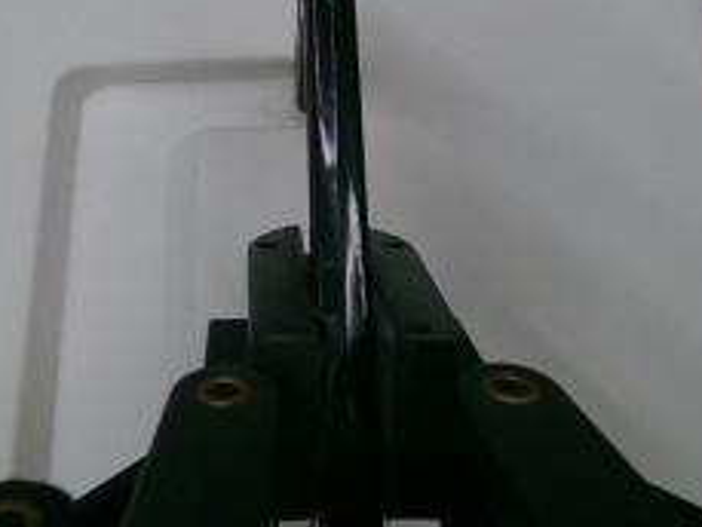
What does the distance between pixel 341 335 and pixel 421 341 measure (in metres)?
0.014

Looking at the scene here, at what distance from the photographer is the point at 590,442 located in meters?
0.065

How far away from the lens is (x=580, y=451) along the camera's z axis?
0.210 ft

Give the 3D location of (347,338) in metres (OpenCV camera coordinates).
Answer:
(-0.001, 0.010, 0.087)

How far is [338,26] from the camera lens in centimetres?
9.5

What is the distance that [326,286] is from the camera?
8.9 cm

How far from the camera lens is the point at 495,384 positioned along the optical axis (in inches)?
2.93

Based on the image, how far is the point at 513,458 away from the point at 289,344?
2.7cm

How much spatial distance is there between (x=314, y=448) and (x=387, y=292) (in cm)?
2.2

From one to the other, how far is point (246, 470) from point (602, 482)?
3.0cm

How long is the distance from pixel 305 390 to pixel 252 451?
1.7cm

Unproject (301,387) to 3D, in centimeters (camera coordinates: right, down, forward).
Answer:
(-0.6, 1.4, 7.7)

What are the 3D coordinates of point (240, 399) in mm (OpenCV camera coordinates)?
(-12, 14, 69)

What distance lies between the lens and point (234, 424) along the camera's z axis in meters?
0.065

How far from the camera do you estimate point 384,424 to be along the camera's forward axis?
8.1cm

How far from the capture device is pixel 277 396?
6.9cm

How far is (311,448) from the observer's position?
77 millimetres

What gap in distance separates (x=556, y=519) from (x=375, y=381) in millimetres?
33
